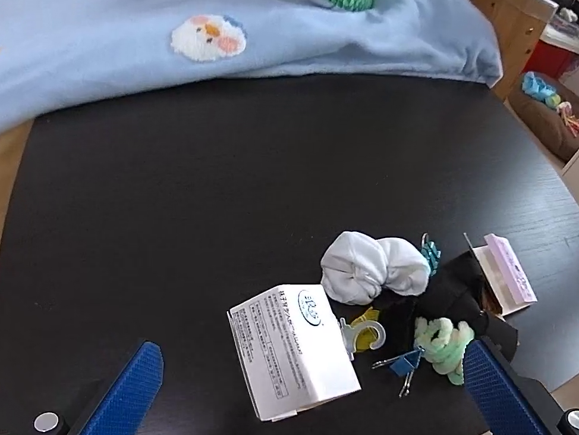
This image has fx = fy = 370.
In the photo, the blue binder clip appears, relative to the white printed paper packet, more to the right.
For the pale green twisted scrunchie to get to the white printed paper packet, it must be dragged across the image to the left.
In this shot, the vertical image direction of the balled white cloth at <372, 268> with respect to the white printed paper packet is up.
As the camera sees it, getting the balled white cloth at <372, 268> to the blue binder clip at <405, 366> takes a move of 1.9 centimetres to the right, 6.0 centimetres down and 1.6 centimetres back.
